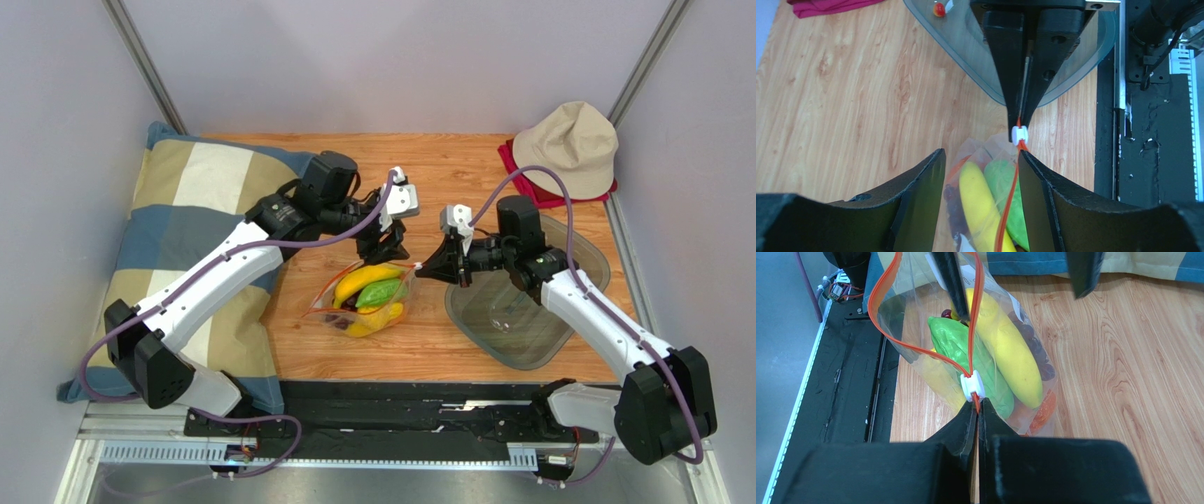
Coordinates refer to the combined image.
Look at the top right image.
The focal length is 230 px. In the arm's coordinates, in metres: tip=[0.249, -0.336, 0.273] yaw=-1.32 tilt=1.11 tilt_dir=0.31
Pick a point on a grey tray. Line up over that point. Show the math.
Grey tray: pixel (961, 37)
Spot straight below the gripper: (1000, 173)
Gap right in the image: about -0.077 m
Gap up in the image: about 0.270 m
Image right, in the arm's axes = (cos(yaw), sin(yaw)) = (cos(-1.32), sin(-1.32)) = (0.248, -0.969)
Image up, in the arm's axes = (-sin(yaw), cos(yaw)) = (0.969, 0.248)
Move = gap right * image right + gap up * image up = -0.077 * (0.248, -0.969) + 0.270 * (0.969, 0.248) = (0.243, 0.142) m
Goal = tip + move = (0.249, -0.336) + (0.243, 0.142) = (0.492, -0.194) m
Distance to move = sqrt(0.243^2 + 0.142^2) = 0.281 m
Lined up to begin with (within 0.02 m)? 0.281 >= 0.02, so no
